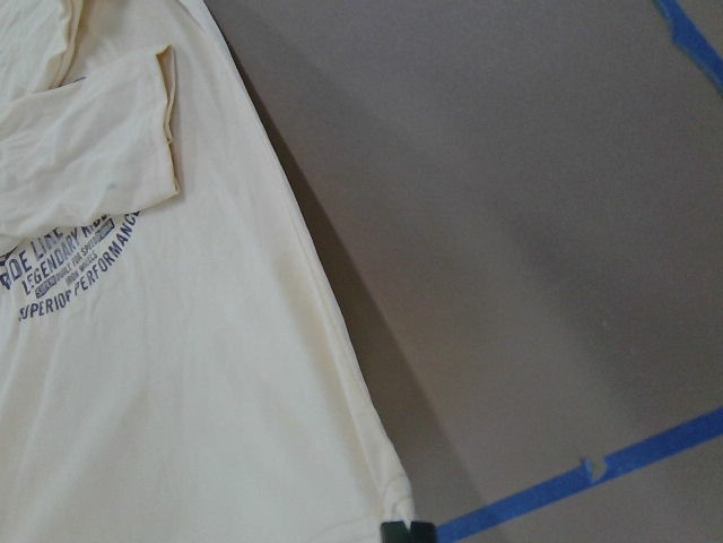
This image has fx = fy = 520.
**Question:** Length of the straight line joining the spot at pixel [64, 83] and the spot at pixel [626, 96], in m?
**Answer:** 0.337

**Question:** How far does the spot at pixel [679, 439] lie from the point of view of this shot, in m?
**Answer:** 0.222

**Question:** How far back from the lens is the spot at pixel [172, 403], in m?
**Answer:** 0.298

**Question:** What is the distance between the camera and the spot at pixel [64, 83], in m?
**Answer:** 0.345

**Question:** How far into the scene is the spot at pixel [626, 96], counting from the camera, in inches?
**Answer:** 8.8

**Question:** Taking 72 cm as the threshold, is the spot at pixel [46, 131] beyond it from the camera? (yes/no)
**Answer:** No

